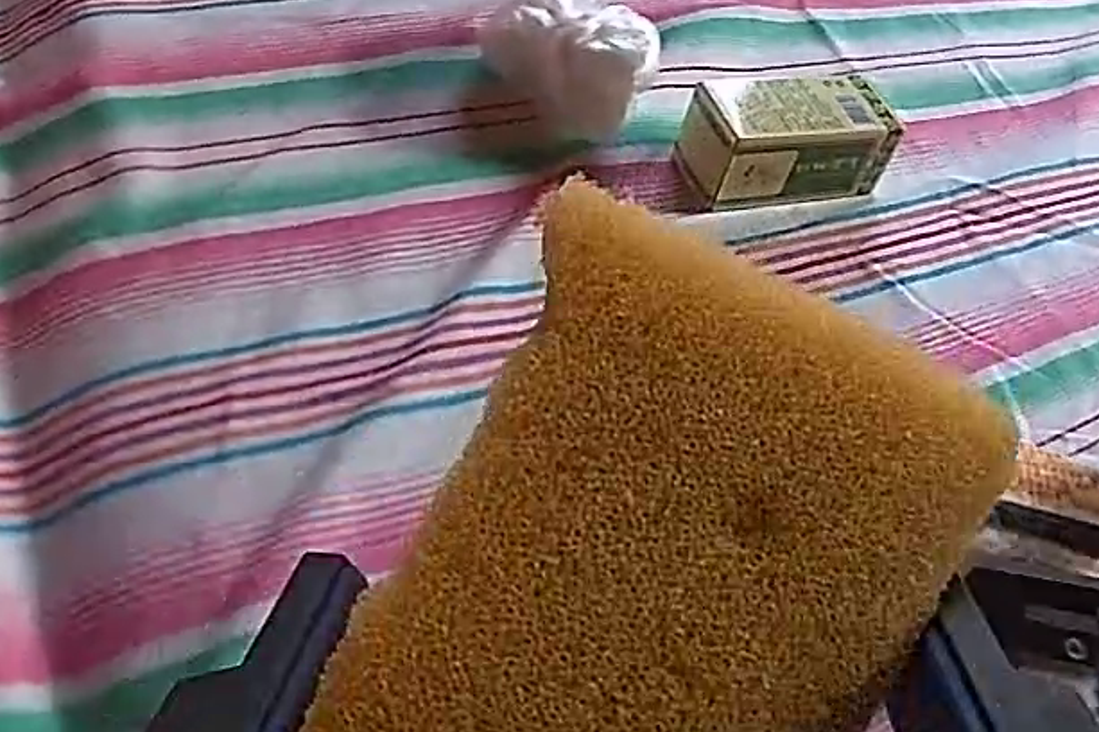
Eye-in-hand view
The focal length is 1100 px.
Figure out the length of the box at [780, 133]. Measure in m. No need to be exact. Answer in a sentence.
The overall length of the box at [780, 133] works out to 0.08 m.
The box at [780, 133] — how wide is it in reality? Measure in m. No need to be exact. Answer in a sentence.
The estimated width of the box at [780, 133] is 0.04 m.
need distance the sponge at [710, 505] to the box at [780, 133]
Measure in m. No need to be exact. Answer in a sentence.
The distance of the sponge at [710, 505] from the box at [780, 133] is about 0.26 m.
